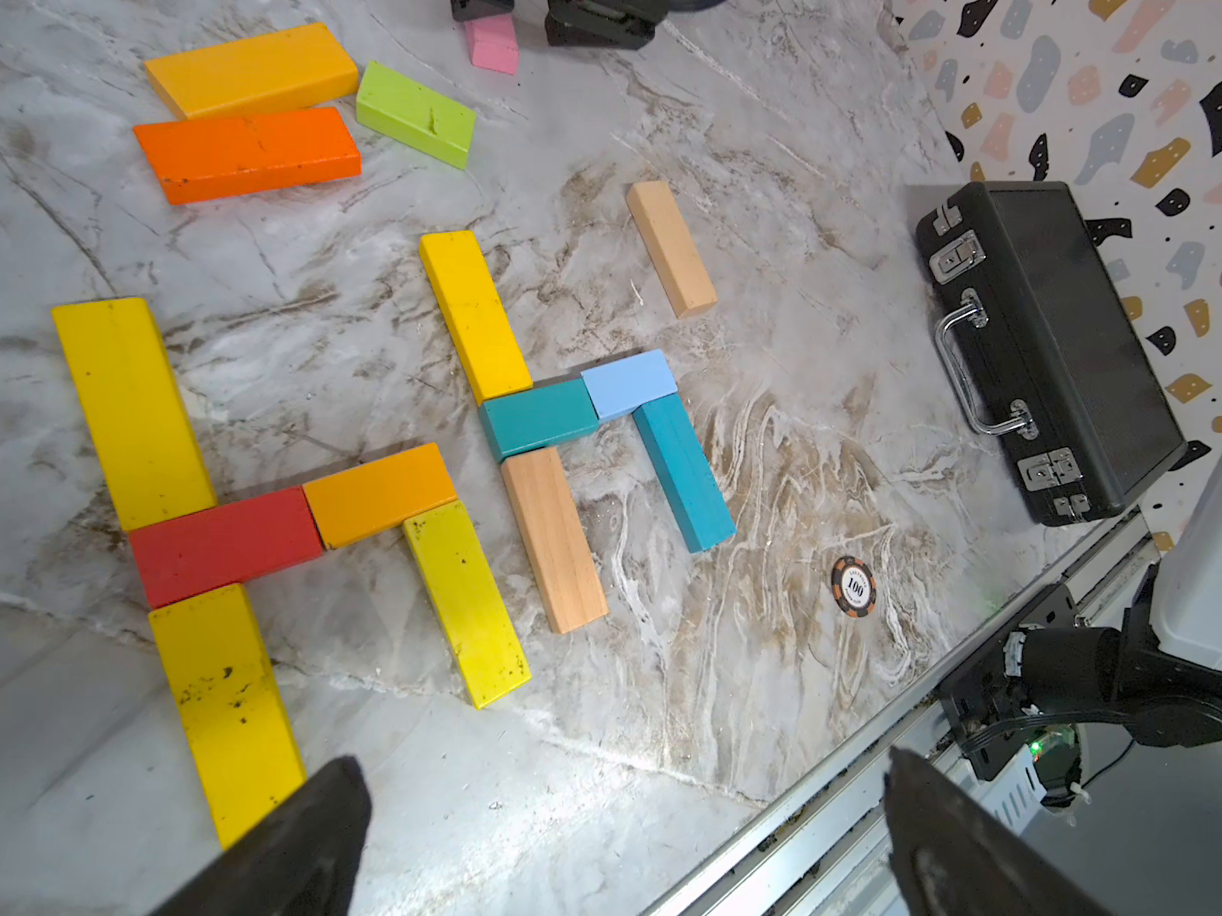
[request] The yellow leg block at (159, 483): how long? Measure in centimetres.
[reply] 9.0 cm.
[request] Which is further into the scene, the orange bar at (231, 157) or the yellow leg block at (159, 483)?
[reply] The orange bar.
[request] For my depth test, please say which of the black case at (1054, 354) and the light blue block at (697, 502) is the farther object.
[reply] The black case.
